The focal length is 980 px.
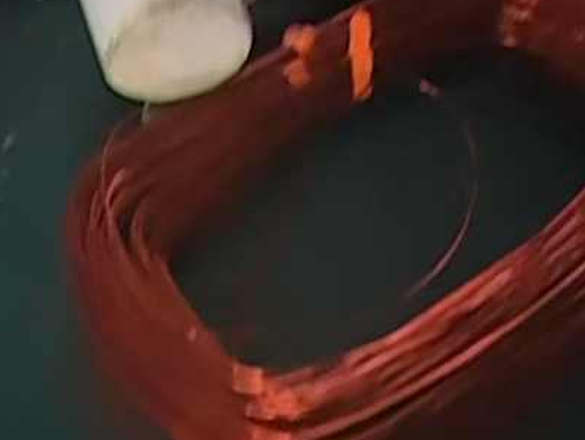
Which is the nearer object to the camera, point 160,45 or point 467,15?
point 160,45

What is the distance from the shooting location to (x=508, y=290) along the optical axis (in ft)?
0.779

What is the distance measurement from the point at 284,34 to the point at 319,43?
0.011 metres

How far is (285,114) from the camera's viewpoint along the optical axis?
27.5cm

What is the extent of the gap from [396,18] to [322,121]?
3.5 cm

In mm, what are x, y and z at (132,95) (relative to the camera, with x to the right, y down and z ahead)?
(-44, -34, 271)

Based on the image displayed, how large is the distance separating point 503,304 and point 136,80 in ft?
0.372

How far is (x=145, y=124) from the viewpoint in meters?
0.286

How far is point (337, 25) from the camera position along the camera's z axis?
0.274m

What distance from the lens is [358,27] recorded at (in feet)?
0.894

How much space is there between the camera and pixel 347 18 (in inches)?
10.76

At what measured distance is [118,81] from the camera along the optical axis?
265 millimetres

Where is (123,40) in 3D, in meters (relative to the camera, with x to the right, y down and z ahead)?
(-0.043, -0.045, 0.249)

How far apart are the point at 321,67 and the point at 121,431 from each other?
0.115 metres

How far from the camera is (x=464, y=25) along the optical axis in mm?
281

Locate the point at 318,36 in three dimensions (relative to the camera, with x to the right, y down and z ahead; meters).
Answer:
(0.007, -0.051, 0.274)

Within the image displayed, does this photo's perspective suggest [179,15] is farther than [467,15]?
No

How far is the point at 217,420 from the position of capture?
0.220 m
